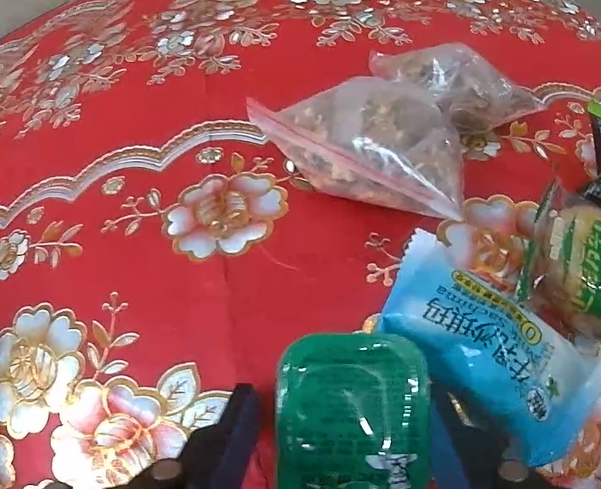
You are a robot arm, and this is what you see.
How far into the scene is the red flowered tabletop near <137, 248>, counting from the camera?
15.7 centimeters or so.
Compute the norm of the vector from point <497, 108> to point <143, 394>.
Roughly 18.4 centimeters.
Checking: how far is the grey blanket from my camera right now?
This image doesn't seem to have a grey blanket in it.
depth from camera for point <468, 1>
The camera is 24.8 centimeters from point <468, 1>.
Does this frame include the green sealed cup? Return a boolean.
true
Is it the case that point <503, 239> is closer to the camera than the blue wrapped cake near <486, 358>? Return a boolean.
false
